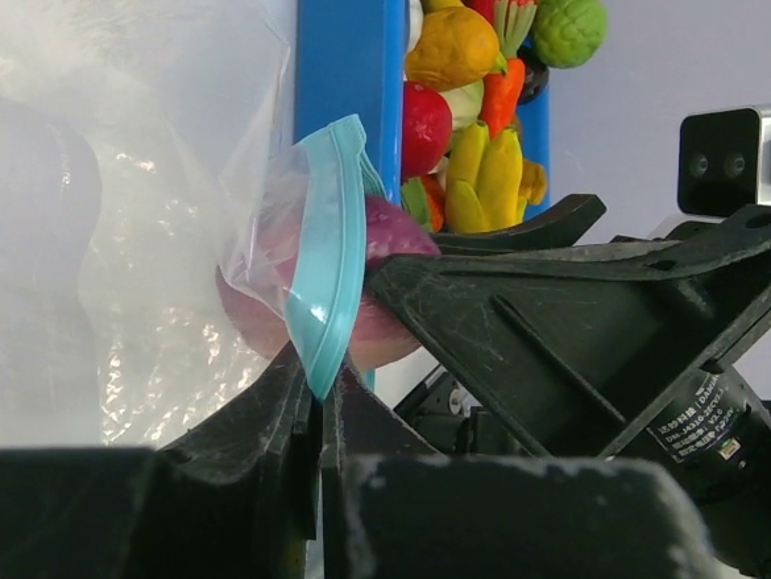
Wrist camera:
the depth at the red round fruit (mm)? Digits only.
425
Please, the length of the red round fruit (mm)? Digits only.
63
